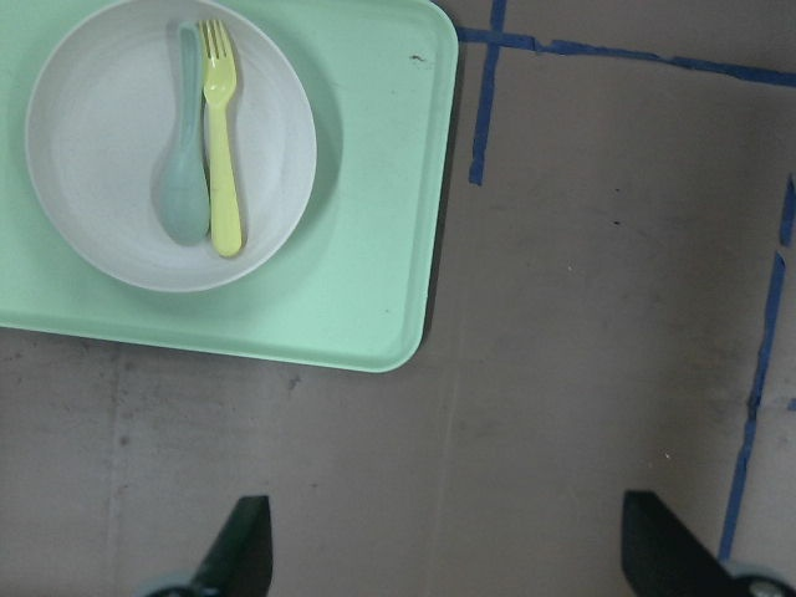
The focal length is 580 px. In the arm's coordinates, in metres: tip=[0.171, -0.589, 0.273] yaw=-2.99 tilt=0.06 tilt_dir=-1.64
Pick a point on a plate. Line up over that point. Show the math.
Plate: at (101, 123)
Spot straight below the gripper: (413, 358)
Gap right in the picture: about -0.220 m
Gap up in the picture: about 0.177 m
Picture right, in the arm's axes = (cos(yaw), sin(yaw)) = (cos(-2.99), sin(-2.99)) = (-0.989, -0.151)
Picture up, in the arm's axes = (-sin(yaw), cos(yaw)) = (0.151, -0.989)
Move = gap right * picture right + gap up * picture up = -0.220 * (-0.989, -0.151) + 0.177 * (0.151, -0.989) = (0.244, -0.142) m
Goal = tip + move = (0.171, -0.589) + (0.244, -0.142) = (0.415, -0.731) m
Length of the move = sqrt(0.244^2 + (-0.142)^2) = 0.282 m
Lined up already (within 0.02 m)? 0.282 >= 0.02, so no
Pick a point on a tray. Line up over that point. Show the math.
Tray: at (338, 299)
Spot straight below the gripper: (413, 358)
Gap right in the picture: about -0.054 m
Gap up in the picture: about 0.046 m
Picture right, in the arm's axes = (cos(yaw), sin(yaw)) = (cos(-2.99), sin(-2.99)) = (-0.989, -0.151)
Picture up, in the arm's axes = (-sin(yaw), cos(yaw)) = (0.151, -0.989)
Move = gap right * picture right + gap up * picture up = -0.054 * (-0.989, -0.151) + 0.046 * (0.151, -0.989) = (0.060, -0.037) m
Goal = tip + move = (0.171, -0.589) + (0.060, -0.037) = (0.231, -0.626) m
Length of the move = sqrt(0.060^2 + (-0.037)^2) = 0.070 m
Lined up already (within 0.02 m)? 0.070 >= 0.02, so no
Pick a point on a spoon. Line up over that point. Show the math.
Spoon: at (183, 202)
Spot straight below the gripper: (413, 358)
Gap right in the picture: about -0.164 m
Gap up in the picture: about 0.119 m
Picture right, in the arm's axes = (cos(yaw), sin(yaw)) = (cos(-2.99), sin(-2.99)) = (-0.989, -0.151)
Picture up, in the arm's axes = (-sin(yaw), cos(yaw)) = (0.151, -0.989)
Move = gap right * picture right + gap up * picture up = -0.164 * (-0.989, -0.151) + 0.119 * (0.151, -0.989) = (0.180, -0.093) m
Goal = tip + move = (0.171, -0.589) + (0.180, -0.093) = (0.351, -0.682) m
Length of the move = sqrt(0.180^2 + (-0.093)^2) = 0.203 m
Lined up already (within 0.02 m)? 0.203 >= 0.02, so no
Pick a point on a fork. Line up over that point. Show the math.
Fork: at (219, 61)
Spot straight below the gripper: (413, 358)
Gap right in the picture: about -0.131 m
Gap up in the picture: about 0.215 m
Picture right, in the arm's axes = (cos(yaw), sin(yaw)) = (cos(-2.99), sin(-2.99)) = (-0.989, -0.151)
Picture up, in the arm's axes = (-sin(yaw), cos(yaw)) = (0.151, -0.989)
Move = gap right * picture right + gap up * picture up = -0.131 * (-0.989, -0.151) + 0.215 * (0.151, -0.989) = (0.162, -0.193) m
Goal = tip + move = (0.171, -0.589) + (0.162, -0.193) = (0.333, -0.782) m
Length of the move = sqrt(0.162^2 + (-0.193)^2) = 0.252 m
Lined up already (within 0.02 m)? 0.252 >= 0.02, so no
